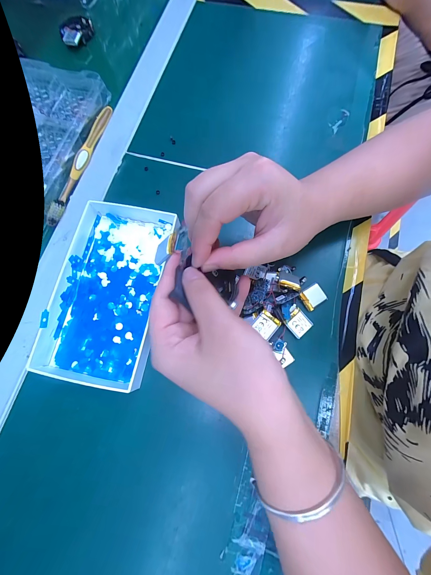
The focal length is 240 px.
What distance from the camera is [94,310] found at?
0.246m

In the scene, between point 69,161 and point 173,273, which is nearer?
point 173,273

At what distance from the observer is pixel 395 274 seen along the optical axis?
309 mm

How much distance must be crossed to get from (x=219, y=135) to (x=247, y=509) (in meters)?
0.414

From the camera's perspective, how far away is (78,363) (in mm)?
235

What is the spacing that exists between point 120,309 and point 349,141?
340 millimetres

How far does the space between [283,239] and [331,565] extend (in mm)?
220

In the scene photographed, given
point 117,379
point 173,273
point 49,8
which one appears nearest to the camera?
point 173,273

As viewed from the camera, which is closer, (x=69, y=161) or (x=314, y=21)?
(x=69, y=161)

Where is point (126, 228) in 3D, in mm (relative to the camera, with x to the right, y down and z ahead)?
(-98, -65, 266)

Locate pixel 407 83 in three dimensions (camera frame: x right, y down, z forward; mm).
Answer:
(387, -411, 484)

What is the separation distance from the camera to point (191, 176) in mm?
290

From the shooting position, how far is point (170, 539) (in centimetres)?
19.8

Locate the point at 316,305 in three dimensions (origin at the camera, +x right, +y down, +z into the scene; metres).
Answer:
(0.101, 0.018, 0.241)

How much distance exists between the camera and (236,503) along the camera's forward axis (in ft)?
0.666

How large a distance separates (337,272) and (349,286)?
0.019 meters

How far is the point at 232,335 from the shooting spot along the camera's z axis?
0.145 meters

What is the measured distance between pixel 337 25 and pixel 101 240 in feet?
1.476

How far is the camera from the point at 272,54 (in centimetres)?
33.7

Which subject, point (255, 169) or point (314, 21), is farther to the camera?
point (314, 21)

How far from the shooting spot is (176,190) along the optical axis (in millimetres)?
287

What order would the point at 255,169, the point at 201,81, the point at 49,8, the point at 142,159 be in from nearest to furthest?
the point at 255,169, the point at 142,159, the point at 201,81, the point at 49,8

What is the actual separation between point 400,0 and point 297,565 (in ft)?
2.195
